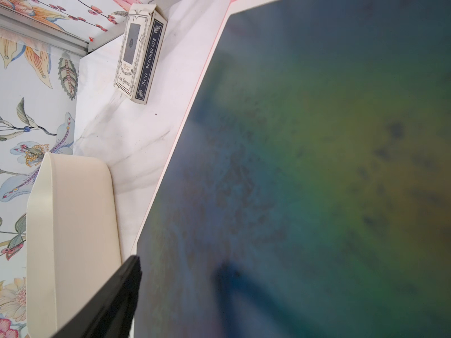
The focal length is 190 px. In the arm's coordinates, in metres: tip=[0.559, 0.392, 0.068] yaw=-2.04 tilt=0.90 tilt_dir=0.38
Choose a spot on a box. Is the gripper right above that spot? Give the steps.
Box: pixel (145, 22)
Where the gripper would land: (205, 270)
Gap right in the picture ≈ -0.111 m
Gap up in the picture ≈ 0.198 m
Picture right, in the arm's axes = (cos(yaw), sin(yaw)) = (cos(-2.04), sin(-2.04)) = (-0.452, -0.892)
Picture up, in the arm's axes = (-sin(yaw), cos(yaw)) = (0.892, -0.452)
Move = gap right × picture right + gap up × picture up = -0.111 × (-0.452, -0.892) + 0.198 × (0.892, -0.452) = (0.227, 0.010) m
Target = tip + move = (0.559, 0.392) + (0.227, 0.010) = (0.786, 0.402) m
Length of the move = √(0.227² + 0.010²) = 0.227 m
Lined up (within 0.02 m)? 0.227 ≥ 0.02, so no
